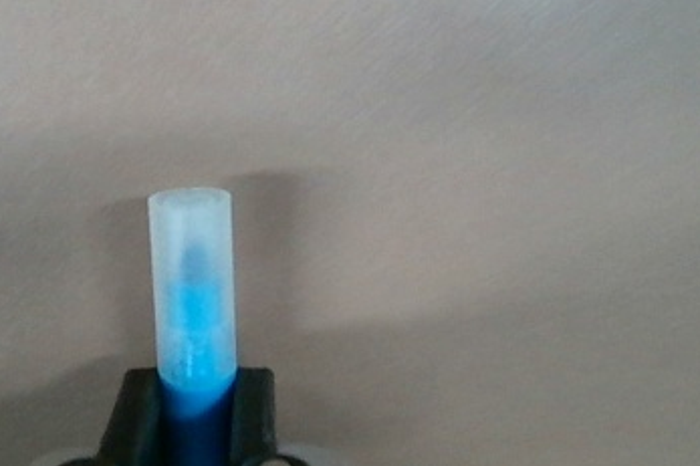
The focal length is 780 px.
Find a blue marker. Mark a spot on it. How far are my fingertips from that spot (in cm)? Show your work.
Where the fingertips would meet: at (197, 412), depth ≈ 16.4 cm
Blue marker: at (188, 216), depth ≈ 14.2 cm
Ahead = object depth - fingertip depth = 14.2 - 16.4 = -2.2 cm
Right of the fingertips ≈ 0.0 cm
Down from the fingertips ≈ -4.4 cm
Distance = √(ahead² + right² + down²) = √((-2.2)² + 0.0² + (-4.4)²) = 4.9 cm
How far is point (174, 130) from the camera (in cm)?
16.8
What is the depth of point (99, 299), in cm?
17.2
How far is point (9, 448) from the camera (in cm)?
17.4
